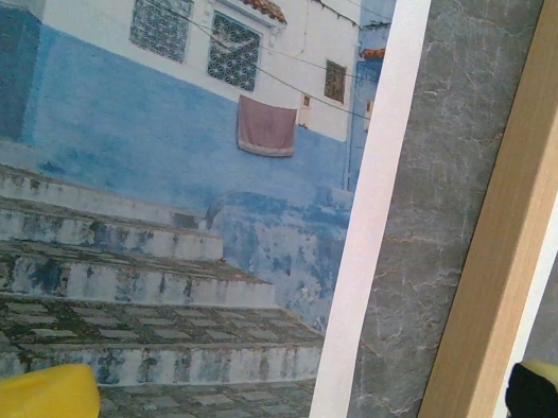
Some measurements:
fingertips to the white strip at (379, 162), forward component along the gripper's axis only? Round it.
4 inches
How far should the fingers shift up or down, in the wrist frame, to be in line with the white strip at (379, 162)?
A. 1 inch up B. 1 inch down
A
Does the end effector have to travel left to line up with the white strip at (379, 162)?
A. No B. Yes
A
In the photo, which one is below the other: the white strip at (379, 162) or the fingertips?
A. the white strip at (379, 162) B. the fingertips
B
